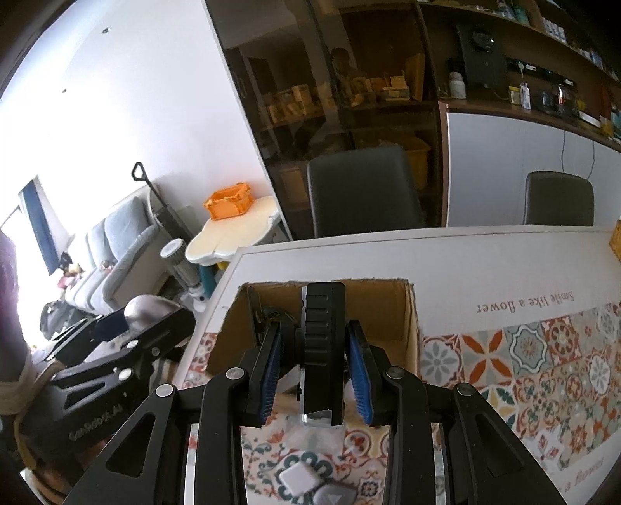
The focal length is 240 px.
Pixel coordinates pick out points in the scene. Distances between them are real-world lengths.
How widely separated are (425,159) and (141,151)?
2075 millimetres

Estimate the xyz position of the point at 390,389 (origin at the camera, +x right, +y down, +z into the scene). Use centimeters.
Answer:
(2.6, 4.2, 7.2)

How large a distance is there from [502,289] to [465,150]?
0.673 meters

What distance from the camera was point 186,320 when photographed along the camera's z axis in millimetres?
131

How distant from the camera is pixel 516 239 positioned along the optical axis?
43.9cm

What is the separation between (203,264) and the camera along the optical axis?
1.294 meters

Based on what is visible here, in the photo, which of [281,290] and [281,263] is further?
[281,263]

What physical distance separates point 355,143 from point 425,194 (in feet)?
1.494

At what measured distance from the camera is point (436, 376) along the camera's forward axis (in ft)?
1.009

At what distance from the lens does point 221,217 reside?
1.504 metres

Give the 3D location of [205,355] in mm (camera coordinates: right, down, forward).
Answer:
(-232, 186, 448)

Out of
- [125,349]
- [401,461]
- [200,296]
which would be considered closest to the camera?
[401,461]

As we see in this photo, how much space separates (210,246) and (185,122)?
37.07 inches

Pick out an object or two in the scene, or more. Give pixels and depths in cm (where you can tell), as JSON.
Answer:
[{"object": "patterned mat", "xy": [543, 361]}, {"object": "silver case", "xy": [150, 309]}, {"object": "white table", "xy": [427, 256], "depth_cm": 48.9}, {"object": "black ribbed holder", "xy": [324, 350], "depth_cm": 10.9}]

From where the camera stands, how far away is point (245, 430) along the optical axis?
12.41 inches

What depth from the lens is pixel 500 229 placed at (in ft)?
1.578

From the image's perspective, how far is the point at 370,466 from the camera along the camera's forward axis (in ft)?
0.777

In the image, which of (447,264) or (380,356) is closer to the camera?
(380,356)
